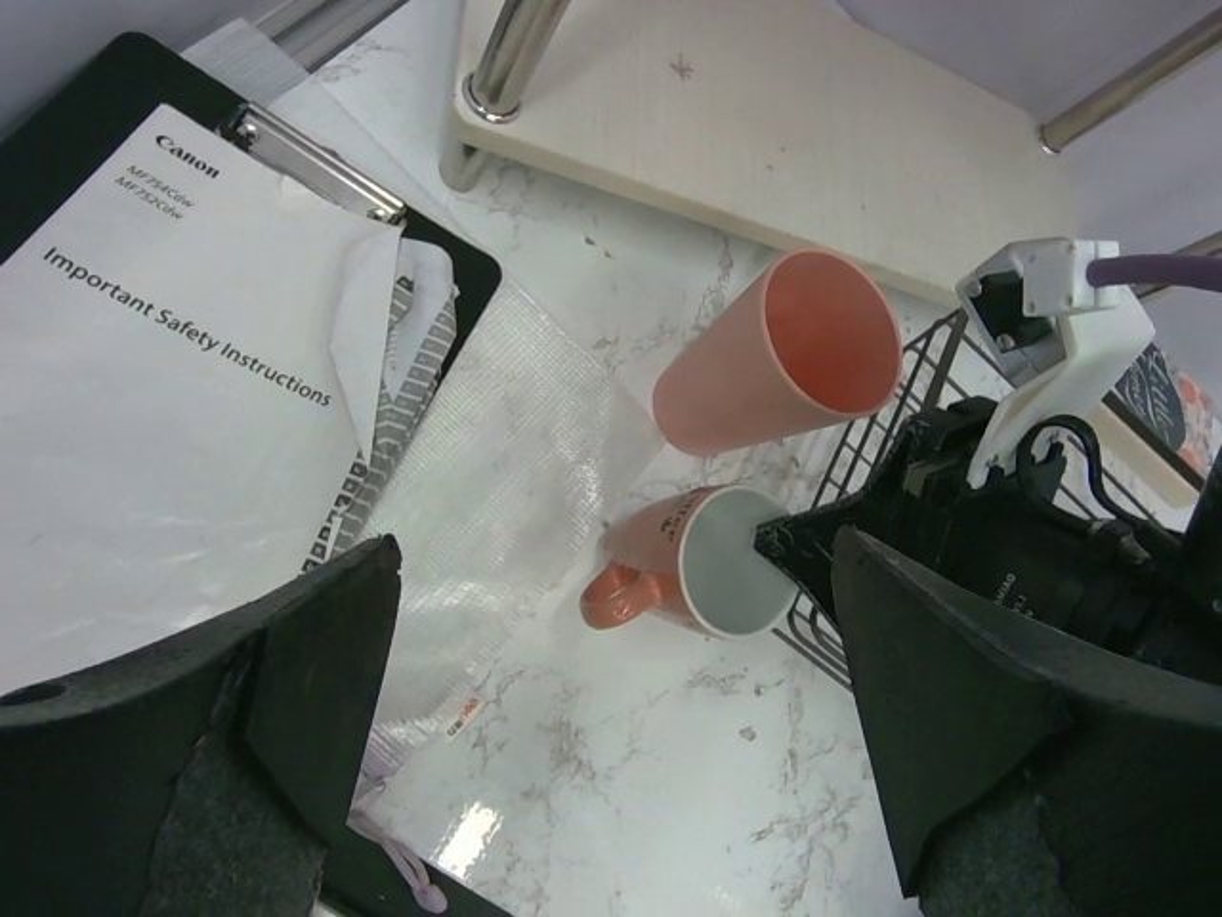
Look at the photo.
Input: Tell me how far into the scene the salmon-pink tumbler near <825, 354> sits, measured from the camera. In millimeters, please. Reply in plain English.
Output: Looking through the camera, the salmon-pink tumbler near <825, 354> is about 410 mm away.
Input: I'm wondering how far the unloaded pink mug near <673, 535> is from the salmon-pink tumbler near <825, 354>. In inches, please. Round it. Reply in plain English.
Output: Going straight from the salmon-pink tumbler near <825, 354> to the unloaded pink mug near <673, 535> covers 6 in.
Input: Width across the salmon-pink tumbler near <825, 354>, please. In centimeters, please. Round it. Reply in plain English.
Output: For the salmon-pink tumbler near <825, 354>, the width is 8 cm.
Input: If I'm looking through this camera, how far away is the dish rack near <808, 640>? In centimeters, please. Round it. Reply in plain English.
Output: Seen from the camera, the dish rack near <808, 640> lies at a depth of 46 cm.
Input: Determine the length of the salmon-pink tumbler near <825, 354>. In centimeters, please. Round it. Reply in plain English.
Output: Based on the photo, the length of the salmon-pink tumbler near <825, 354> is estimated at 13 cm.
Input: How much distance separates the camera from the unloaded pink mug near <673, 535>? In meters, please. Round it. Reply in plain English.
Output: From where the picture was taken, the unloaded pink mug near <673, 535> is about 0.32 m away.
